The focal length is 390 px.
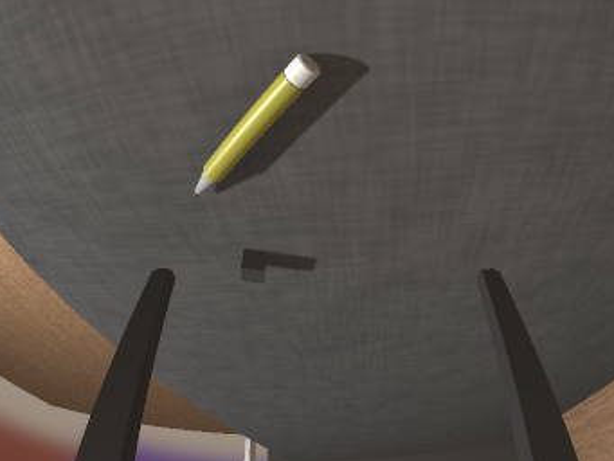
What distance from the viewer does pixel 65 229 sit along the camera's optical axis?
299 millimetres

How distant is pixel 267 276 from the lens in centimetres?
33.8

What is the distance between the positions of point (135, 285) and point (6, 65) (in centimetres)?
24.2

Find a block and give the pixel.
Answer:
(252, 265)

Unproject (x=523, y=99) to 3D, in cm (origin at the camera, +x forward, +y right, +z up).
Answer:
(19.4, 12.8, 7.6)

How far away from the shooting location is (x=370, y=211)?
0.271 meters

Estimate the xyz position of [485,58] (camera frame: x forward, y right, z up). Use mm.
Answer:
(177, 95, 91)

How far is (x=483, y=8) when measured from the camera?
15.5 centimetres

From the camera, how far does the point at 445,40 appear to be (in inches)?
6.75

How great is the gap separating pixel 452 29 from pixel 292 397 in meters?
0.625

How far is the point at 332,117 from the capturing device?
212mm

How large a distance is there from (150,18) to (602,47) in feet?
0.834

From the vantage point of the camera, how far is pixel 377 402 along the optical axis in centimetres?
67.6

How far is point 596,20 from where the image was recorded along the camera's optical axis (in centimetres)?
14.8

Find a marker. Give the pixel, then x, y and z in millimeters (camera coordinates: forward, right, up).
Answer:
[258, 119], at (198, -26, 58)
